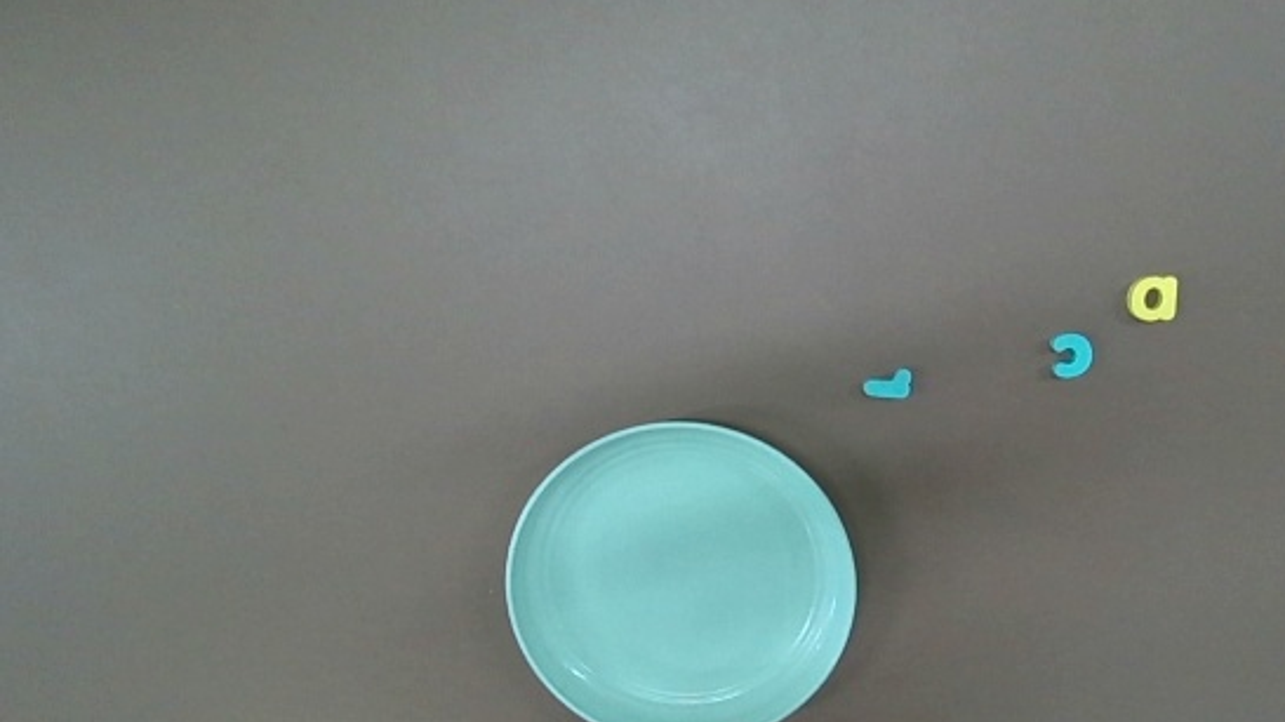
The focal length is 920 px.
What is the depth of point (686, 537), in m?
0.532
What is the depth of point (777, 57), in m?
0.472
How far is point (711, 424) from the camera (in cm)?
52.0
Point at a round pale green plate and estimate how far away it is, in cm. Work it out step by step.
Location: (683, 575)
Endpoints: (561, 464), (800, 703)
Span in pixels = √((800 - 561)² + (703 - 464)²) = 338 px
Actual span ≈ 19.6 cm
Depth = focal length · actual span / span in pixels = 920 · 19.6 / 338 = 53.3 cm
